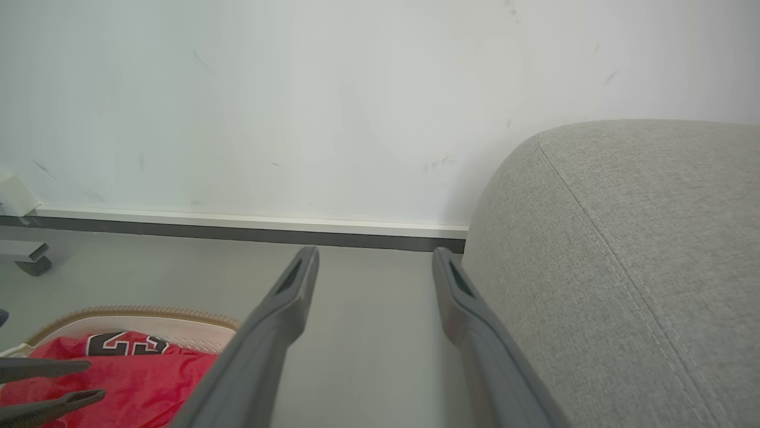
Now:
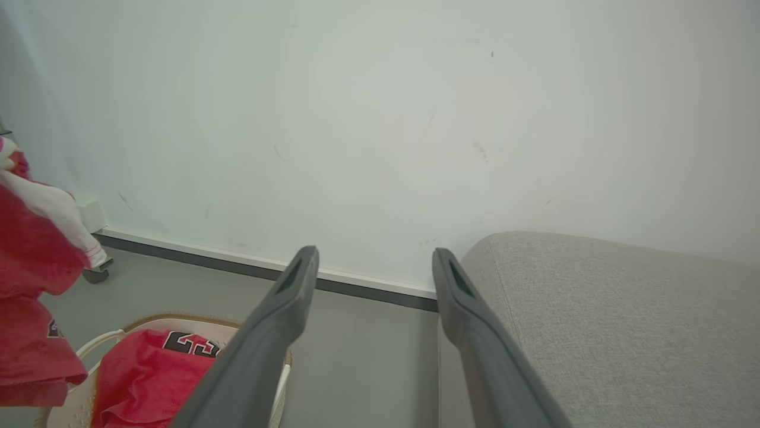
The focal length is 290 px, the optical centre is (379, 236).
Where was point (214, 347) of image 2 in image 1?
[158, 343]
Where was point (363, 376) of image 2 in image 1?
[371, 348]
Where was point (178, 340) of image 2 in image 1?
[104, 345]
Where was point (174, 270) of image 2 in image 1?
[130, 245]
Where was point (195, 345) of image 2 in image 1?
[132, 344]
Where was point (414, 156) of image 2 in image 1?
[402, 24]
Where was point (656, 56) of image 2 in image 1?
out of view
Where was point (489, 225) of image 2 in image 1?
[524, 125]
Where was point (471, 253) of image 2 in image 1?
[510, 164]
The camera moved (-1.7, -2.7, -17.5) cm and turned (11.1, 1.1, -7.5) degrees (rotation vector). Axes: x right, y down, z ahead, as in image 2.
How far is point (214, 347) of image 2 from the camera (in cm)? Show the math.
Match in image 1: (158, 343)
Lens distortion: small
With the camera's turn undone = (158, 343) rotated by (-11.1, -1.1, 7.5) degrees = (112, 380)
Shift in x = 112 - 214 = -102 px
Pixels from centre = 112 - 379 = -267 px
Depth = (focal length * move right - pixels from centre * move ahead) / shift = (290 * (-1.7) - (-267) * (-17.5)) / (-102) = (-493 - 4672.5) / (-102) = -5165.5 / (-102) = 50.6 cm
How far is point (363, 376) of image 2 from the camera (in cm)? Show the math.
Match in image 1: (371, 348)
Lens distortion: small
With the camera's turn undone = (371, 348) rotated by (-11.1, -1.1, 7.5) degrees = (344, 416)
Shift in y = 416 - 376 = 40 px
Pixels from centre = 416 - 236 = 180 px
Depth = (focal length * move down - pixels from centre * move ahead) / shift = (290 * (-2.7) - 180 * (-17.5)) / 40 = (-783 - (-3150)) / 40 = 2367 / 40 = 59.2 cm
